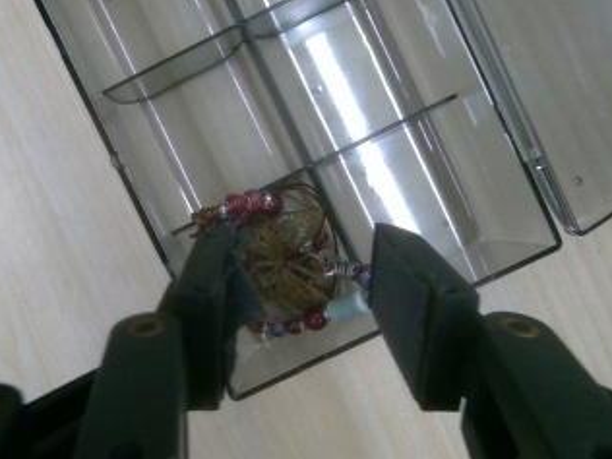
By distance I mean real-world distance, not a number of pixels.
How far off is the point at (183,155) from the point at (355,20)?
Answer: Approximately 9 cm
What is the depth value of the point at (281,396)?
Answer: Approximately 19 cm
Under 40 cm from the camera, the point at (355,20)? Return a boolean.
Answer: True
